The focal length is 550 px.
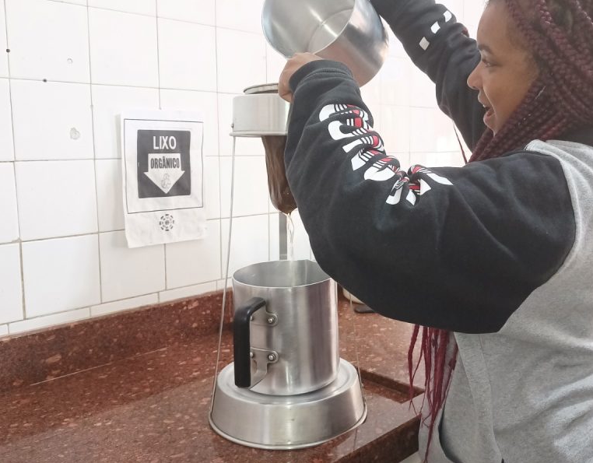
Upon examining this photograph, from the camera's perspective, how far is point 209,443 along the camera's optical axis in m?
0.78

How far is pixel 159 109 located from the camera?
112cm

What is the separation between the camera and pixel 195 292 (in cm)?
122

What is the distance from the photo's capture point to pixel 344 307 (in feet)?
4.61

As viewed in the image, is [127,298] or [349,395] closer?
[349,395]

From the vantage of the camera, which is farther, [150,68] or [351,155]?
[150,68]

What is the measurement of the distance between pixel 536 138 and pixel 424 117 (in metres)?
1.18

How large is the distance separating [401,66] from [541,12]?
112 centimetres

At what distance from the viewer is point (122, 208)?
1.10 meters

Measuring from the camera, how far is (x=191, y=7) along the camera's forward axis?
3.72 ft

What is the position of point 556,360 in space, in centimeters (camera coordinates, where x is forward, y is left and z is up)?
(62, -30, -15)

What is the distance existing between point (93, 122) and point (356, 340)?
2.22 ft

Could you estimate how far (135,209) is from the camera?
3.59ft

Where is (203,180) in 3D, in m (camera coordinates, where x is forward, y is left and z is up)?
(1.18, 0.20, 0.11)

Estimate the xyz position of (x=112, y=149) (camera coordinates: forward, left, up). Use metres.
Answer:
(1.07, 0.35, 0.16)

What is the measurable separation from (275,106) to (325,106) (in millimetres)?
181

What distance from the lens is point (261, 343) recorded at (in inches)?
30.6

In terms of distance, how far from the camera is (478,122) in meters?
0.89

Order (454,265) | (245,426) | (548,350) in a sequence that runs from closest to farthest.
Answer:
(454,265) < (548,350) < (245,426)

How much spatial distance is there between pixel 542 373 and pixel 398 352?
1.55ft

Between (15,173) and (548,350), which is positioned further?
(15,173)

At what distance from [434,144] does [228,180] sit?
839 millimetres

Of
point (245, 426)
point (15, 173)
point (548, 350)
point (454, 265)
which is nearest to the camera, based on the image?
point (454, 265)
